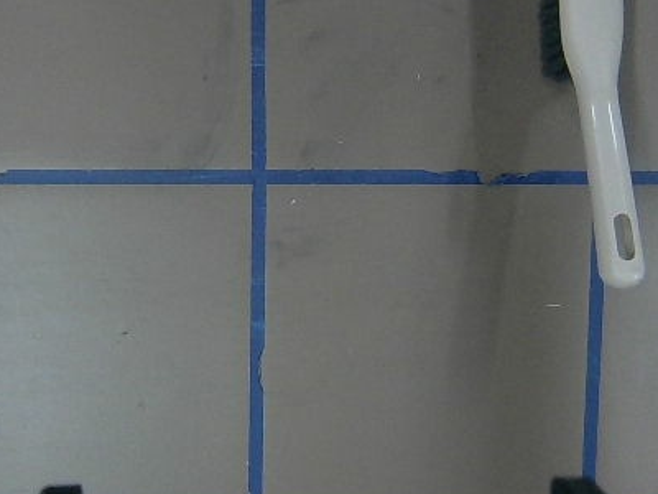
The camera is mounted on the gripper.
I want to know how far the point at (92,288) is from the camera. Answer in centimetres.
52.1 cm
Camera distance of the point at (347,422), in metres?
0.549 m
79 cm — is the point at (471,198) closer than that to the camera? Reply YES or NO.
YES
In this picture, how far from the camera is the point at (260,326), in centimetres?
53.6 cm
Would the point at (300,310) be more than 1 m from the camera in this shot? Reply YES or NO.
NO
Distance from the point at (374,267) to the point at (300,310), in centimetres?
6.0 cm
